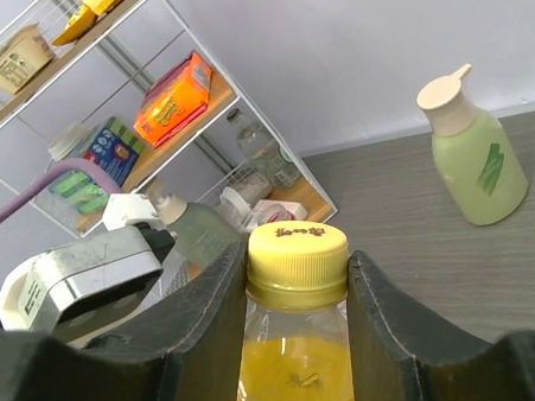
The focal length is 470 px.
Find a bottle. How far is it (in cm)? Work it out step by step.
Location: (478, 167)
Edges: (435, 165), (503, 132)
Span in the image = √((503 - 435)² + (165 - 132)²) = 76 px
Real span ≈ 7.9 cm
Distance = focal length × real span / span in the image = 470 × 7.9 / 76 = 48.9 cm
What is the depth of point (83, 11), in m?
0.587
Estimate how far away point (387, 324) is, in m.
0.086
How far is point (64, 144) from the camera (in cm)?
69.7
